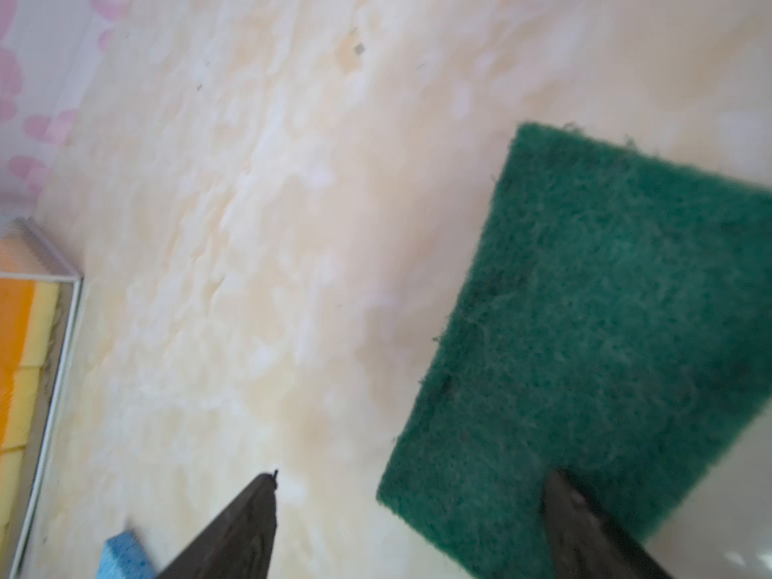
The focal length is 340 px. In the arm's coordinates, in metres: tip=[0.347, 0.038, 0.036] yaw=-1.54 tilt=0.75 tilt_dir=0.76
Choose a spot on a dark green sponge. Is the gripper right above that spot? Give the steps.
Dark green sponge: at (631, 321)
Spot straight below the gripper: (445, 459)
Offset right in the picture: about 0.056 m
Offset up in the picture: about 0.044 m
Picture right, in the arm's axes = (cos(yaw), sin(yaw)) = (cos(-1.54), sin(-1.54)) = (0.031, -1.000)
Picture up, in the arm's axes = (-sin(yaw), cos(yaw)) = (1.000, 0.031)
Move = offset right * picture right + offset up * picture up = 0.056 * (0.031, -1.000) + 0.044 * (1.000, 0.031) = (0.046, -0.055) m
Target = tip + move = (0.347, 0.038) + (0.046, -0.055) = (0.393, -0.017) m
Distance to move = sqrt(0.046^2 + (-0.055)^2) = 0.072 m
Lined up (within 0.02 m)? 0.072 >= 0.02, so no
